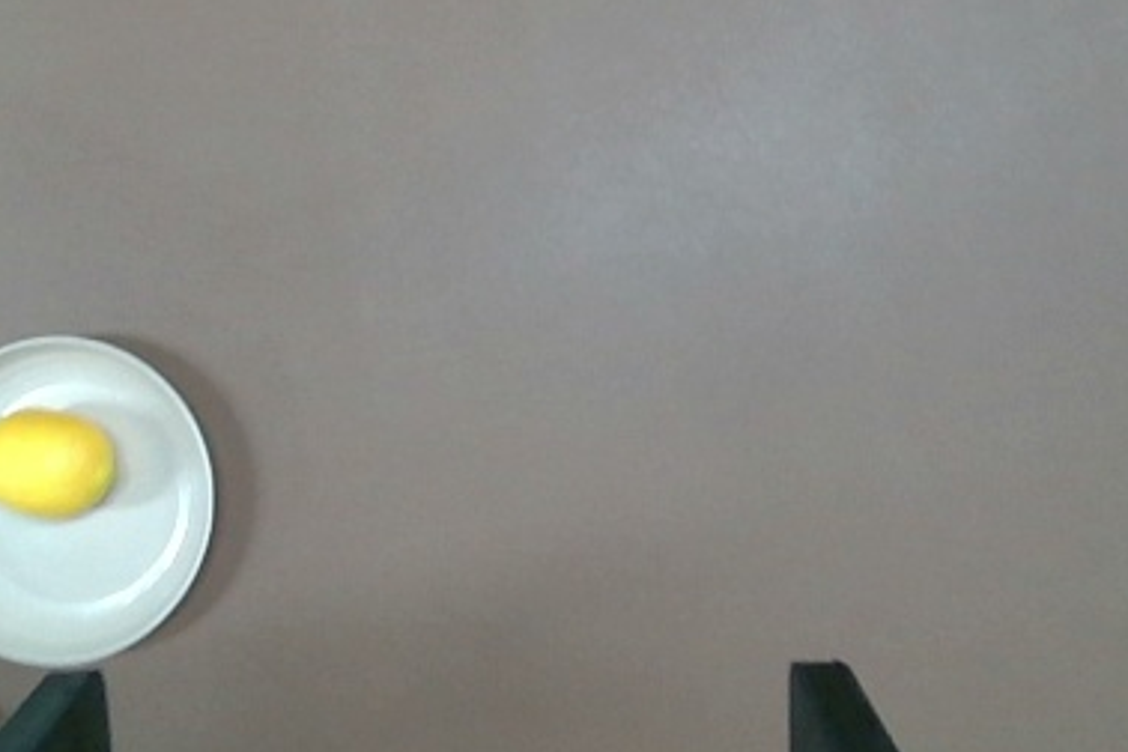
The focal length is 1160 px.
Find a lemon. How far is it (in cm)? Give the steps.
Location: (40, 464)
Opposite edges: (43, 410), (43, 514)
Size in pixels = 514 - 410 = 104 px
Real size ≈ 6.1 cm
Distance from the camera = focal length × real size / size in pixels = 1160 × 6.1 / 104 = 68.0 cm
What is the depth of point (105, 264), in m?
0.73
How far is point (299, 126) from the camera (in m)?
0.73
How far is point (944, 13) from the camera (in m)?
0.70
